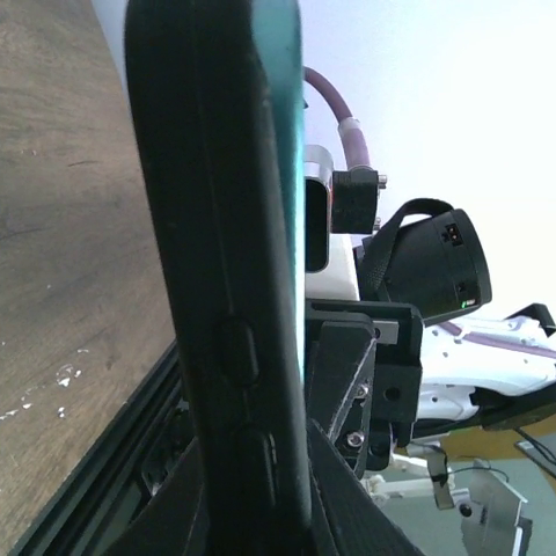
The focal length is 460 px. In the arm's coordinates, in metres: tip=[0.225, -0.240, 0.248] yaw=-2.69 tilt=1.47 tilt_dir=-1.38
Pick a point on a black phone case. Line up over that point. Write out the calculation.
Black phone case: at (200, 93)
Where the gripper would land: left of the image
Offset right in the image ~ -0.071 m (measured in the arm's xy plane; from this camera angle, the point appears right of the landing spot)
Offset up in the image ~ -0.007 m
Image right, in the arm's axes = (cos(yaw), sin(yaw)) = (cos(-2.69), sin(-2.69)) = (-0.900, -0.436)
Image up, in the arm's axes = (-sin(yaw), cos(yaw)) = (0.436, -0.900)
Move = offset right * image right + offset up * image up = -0.071 * (-0.900, -0.436) + (-0.007) * (0.436, -0.900) = (0.061, 0.037) m
New position = tip + move = (0.225, -0.240) + (0.061, 0.037) = (0.286, -0.203) m
Distance to move = sqrt(0.061**2 + 0.037**2) = 0.071 m
Lined up already (within 0.02 m)? 0.071 >= 0.02, so no
